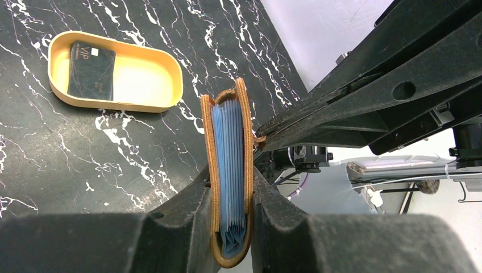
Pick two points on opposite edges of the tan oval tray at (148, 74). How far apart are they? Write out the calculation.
True span ≈ 10.7 cm
Opposite edges: (112, 108), (118, 41)
Apparent span = √((118 − 112)² + (108 − 41)²) = 67 px
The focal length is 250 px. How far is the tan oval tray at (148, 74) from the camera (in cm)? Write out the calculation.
Distance = focal length × true span / apparent span = 250 × 10.7 / 67 = 39.9 cm
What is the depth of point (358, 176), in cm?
77.5
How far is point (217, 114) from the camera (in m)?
0.10
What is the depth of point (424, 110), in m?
0.13
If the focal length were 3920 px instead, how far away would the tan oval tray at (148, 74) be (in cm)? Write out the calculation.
Distance = focal length × true span / apparent span = 3920 × 10.7 / 67 = 626.0 cm
